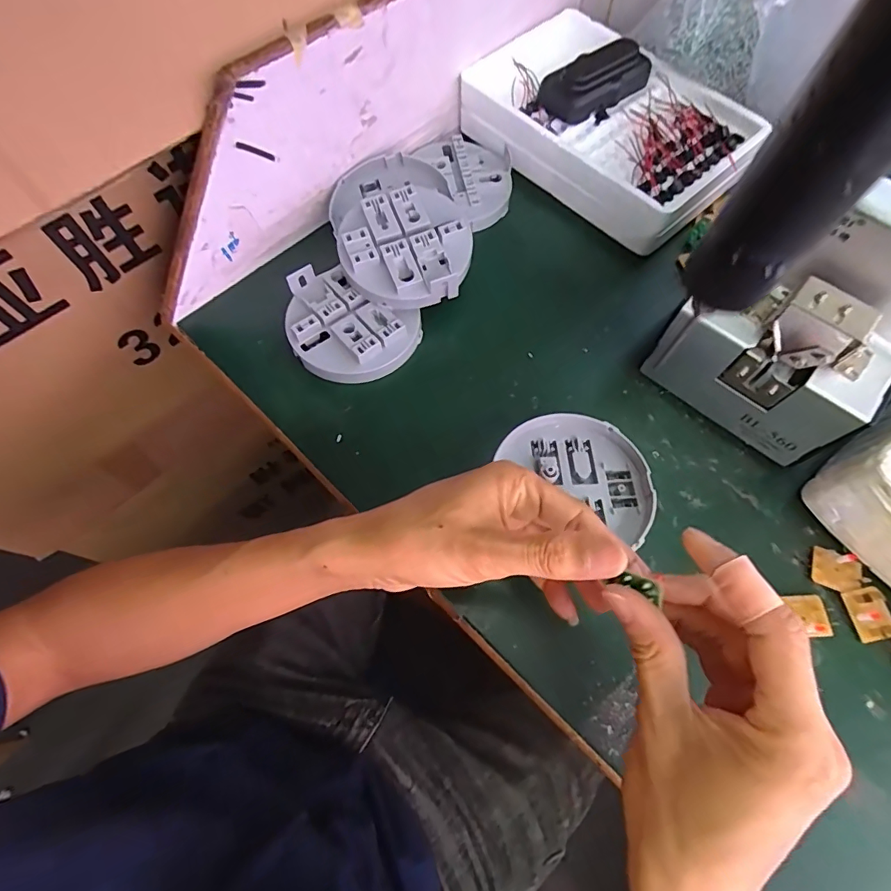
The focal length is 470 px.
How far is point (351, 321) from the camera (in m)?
0.35
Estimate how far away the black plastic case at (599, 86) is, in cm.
41.8
